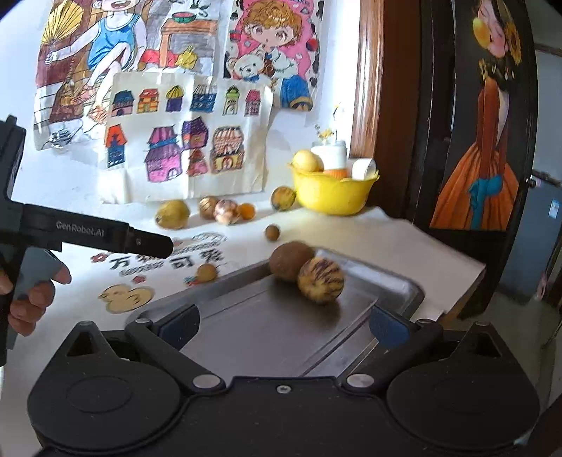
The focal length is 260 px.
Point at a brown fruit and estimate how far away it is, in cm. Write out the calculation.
Position in the image: (287, 259)
Edge pixels: (276, 277), (302, 242)
Size in pixels = sqrt((302 - 276)**2 + (277 - 242)**2) = 44 px
True size ~ 5.3 cm
Depth = focal length * true size / size in pixels = 260 * 5.3 / 44 = 31.3 cm
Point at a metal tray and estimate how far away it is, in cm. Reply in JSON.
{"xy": [260, 327], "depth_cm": 25.3}
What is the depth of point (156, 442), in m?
0.035
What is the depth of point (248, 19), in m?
0.418
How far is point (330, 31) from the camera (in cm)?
53.0
